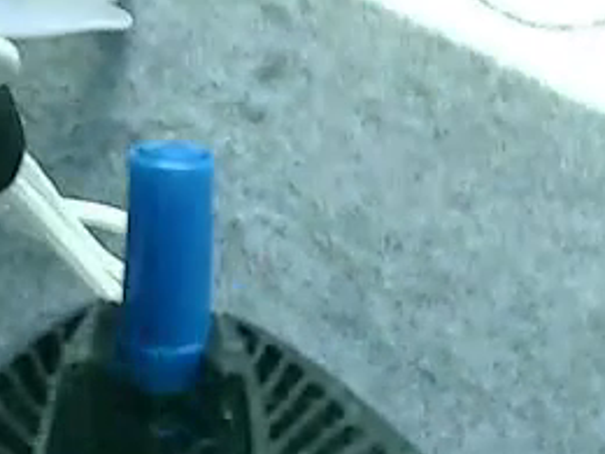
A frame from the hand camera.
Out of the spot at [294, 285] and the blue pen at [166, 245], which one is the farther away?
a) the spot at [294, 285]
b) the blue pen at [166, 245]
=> a
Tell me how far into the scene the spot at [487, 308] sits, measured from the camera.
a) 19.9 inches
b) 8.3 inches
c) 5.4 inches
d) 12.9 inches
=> d
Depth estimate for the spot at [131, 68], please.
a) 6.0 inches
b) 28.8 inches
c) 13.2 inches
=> c
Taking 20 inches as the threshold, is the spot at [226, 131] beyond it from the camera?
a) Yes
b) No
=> b
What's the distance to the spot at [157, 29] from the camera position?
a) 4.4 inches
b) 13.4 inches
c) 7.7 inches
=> b
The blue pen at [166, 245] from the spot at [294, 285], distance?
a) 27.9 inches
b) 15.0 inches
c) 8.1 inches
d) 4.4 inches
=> c
